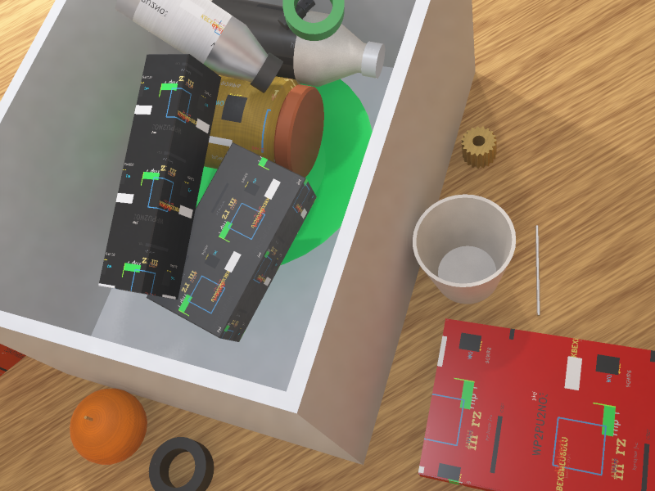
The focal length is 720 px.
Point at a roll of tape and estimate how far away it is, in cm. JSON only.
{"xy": [169, 455], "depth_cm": 62.1}
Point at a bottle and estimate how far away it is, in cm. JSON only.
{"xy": [206, 37], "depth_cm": 54.9}
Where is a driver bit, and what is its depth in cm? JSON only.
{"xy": [537, 271], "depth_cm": 62.8}
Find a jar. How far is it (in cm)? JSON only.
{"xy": [268, 123], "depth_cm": 58.5}
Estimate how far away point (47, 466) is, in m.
0.655
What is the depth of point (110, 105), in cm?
65.4
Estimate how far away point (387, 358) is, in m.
0.602
